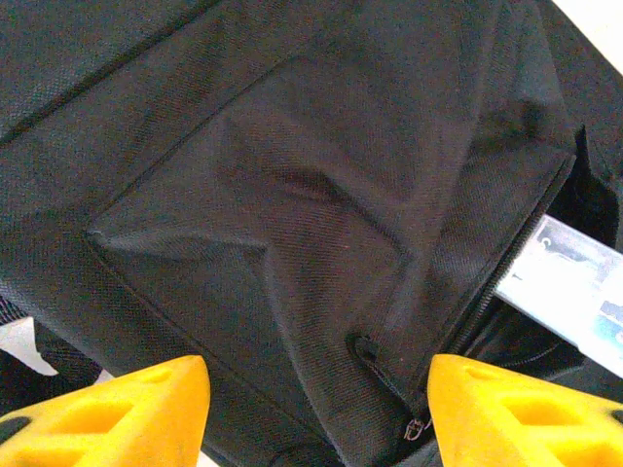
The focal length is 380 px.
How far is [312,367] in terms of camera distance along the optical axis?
0.451 ft

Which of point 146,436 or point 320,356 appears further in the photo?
point 320,356

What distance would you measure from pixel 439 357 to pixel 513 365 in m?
0.12

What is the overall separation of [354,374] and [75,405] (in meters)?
0.10

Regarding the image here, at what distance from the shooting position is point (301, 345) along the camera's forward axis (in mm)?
136

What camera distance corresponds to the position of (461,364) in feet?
0.27

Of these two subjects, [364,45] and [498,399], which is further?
[364,45]

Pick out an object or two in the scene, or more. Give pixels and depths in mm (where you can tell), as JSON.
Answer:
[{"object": "black fabric", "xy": [321, 195], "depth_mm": 150}, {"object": "clear case", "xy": [574, 292]}]

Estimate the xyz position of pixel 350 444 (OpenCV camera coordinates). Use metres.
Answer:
(0.015, 0.079, 0.142)

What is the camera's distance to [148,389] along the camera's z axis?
74mm

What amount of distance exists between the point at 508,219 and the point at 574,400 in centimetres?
11.7

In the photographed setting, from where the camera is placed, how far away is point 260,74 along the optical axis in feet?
0.51

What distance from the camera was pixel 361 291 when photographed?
0.15 metres

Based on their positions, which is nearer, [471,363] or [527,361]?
[471,363]

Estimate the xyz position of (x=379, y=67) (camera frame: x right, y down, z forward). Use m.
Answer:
(0.030, -0.073, 0.168)

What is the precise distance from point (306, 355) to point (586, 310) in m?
0.12

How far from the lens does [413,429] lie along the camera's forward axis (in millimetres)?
152

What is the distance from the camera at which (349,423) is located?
0.14 m
